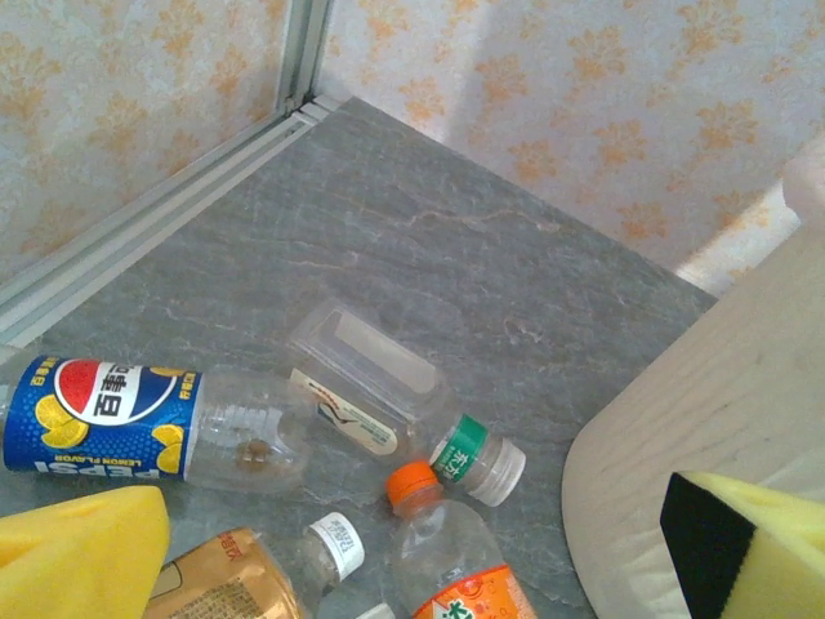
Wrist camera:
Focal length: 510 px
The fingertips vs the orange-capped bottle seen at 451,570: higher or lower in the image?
higher
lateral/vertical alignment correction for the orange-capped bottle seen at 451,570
right: 2.0 cm; down: 15.7 cm
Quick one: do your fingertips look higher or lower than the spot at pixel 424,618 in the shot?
higher
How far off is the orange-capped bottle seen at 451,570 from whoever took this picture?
about 25.5 cm
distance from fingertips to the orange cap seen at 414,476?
about 21.2 cm
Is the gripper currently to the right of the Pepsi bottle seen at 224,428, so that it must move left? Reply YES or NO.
YES
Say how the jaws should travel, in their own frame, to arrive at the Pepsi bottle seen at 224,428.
left: 9.4 cm; down: 9.1 cm; forward: 13.1 cm
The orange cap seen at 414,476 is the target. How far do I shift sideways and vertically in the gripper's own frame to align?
right: 0.1 cm; down: 14.4 cm
